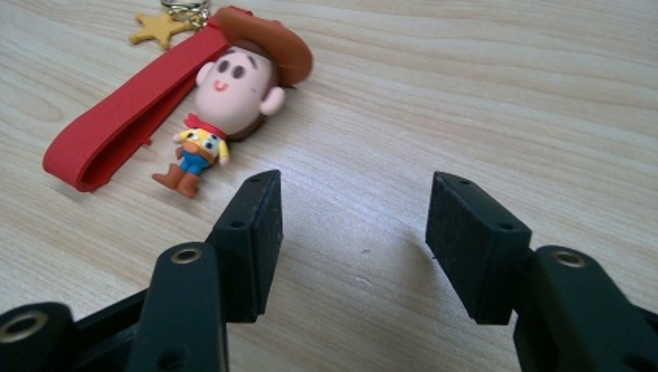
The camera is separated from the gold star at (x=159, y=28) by 6.3 in.
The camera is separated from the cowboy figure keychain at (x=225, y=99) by 4.5 in.
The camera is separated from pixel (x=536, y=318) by 2.5 in.
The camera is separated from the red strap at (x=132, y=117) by 4.8 in.
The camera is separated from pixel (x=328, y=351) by 3.8 in.
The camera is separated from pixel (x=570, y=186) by 4.8 in.
